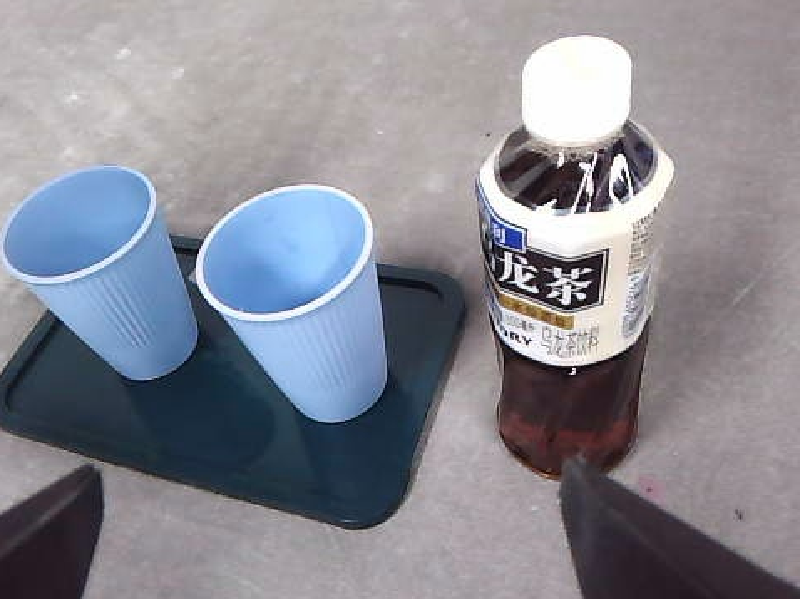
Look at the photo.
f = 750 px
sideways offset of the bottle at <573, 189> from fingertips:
7 centimeters right
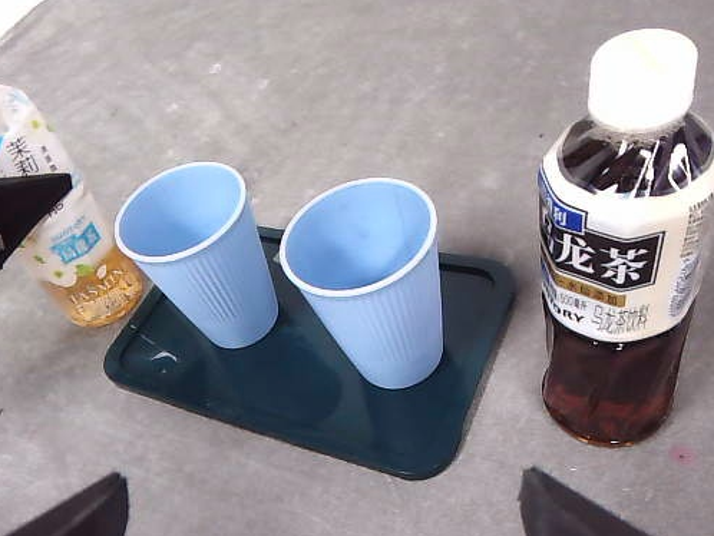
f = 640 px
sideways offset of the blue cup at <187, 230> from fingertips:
9 centimeters left
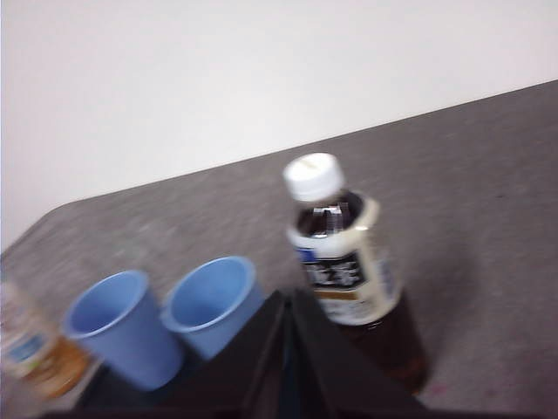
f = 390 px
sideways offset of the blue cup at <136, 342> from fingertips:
14 centimeters left
